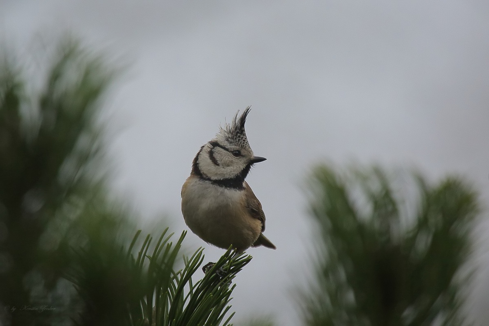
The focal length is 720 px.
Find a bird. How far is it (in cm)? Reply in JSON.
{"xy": [225, 191], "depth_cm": 44.0}
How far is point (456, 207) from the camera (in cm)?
29.0
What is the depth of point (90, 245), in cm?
25.2
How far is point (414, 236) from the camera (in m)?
0.290
